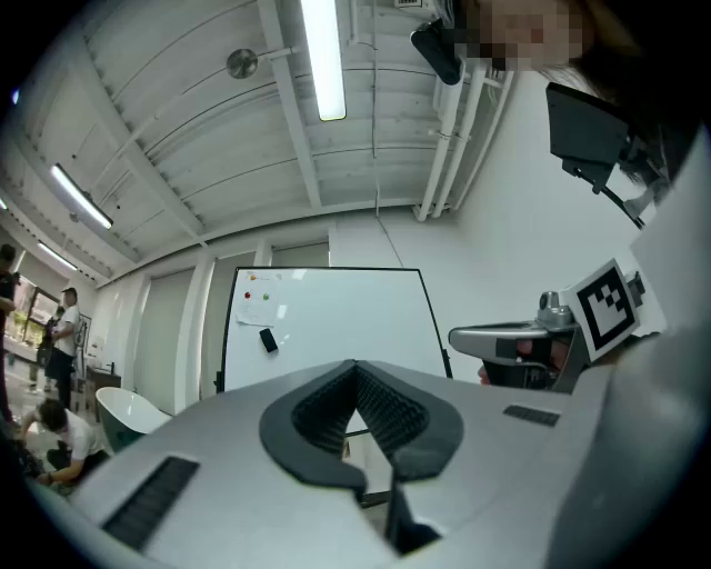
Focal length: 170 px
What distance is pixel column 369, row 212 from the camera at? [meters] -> The camera is 1.968 m from pixel column 369, row 212.
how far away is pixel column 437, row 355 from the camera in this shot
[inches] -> About 35.9 in.
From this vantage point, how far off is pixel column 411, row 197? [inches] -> Roughly 70.9 in.
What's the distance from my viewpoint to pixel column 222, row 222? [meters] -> Roughly 1.829 m.
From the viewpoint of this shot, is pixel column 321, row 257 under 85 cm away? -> No
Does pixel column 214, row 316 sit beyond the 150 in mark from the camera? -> No
